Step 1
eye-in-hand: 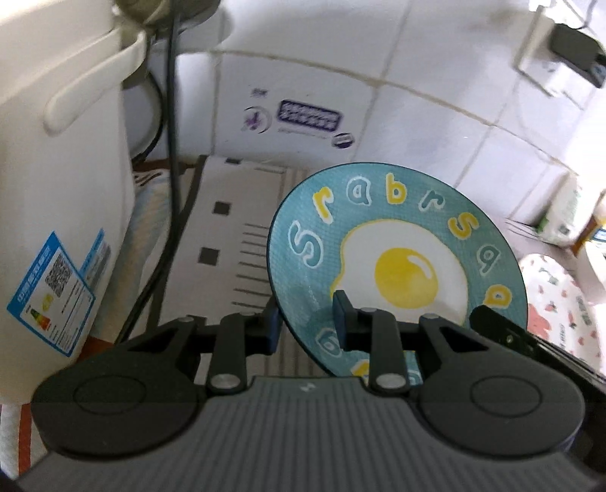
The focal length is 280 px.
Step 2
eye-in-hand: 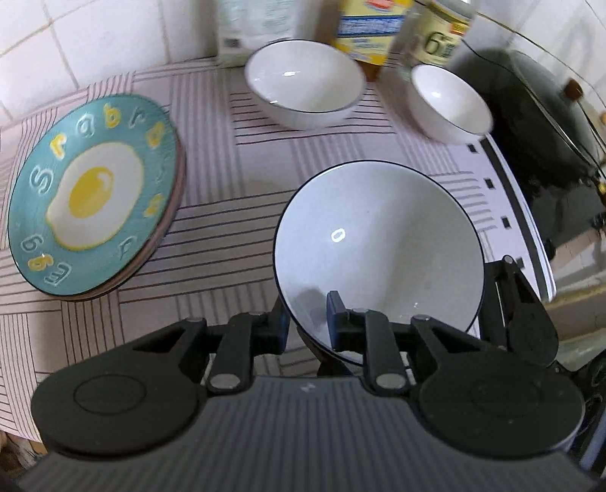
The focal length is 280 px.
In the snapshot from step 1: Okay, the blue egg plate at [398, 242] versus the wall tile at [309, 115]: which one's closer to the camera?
the blue egg plate

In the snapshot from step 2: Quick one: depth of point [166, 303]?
211 mm

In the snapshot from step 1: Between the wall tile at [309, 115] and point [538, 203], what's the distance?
410 mm

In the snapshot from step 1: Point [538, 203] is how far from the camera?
356 mm

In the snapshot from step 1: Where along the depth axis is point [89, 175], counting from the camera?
109 mm

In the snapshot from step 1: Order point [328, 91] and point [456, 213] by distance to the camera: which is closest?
point [456, 213]

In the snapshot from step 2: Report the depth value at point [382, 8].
224 mm

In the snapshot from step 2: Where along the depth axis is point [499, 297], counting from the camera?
160 mm

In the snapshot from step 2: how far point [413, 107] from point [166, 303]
330 mm

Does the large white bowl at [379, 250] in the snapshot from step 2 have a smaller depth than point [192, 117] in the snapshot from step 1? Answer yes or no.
yes

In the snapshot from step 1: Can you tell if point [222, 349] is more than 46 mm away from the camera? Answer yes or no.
yes

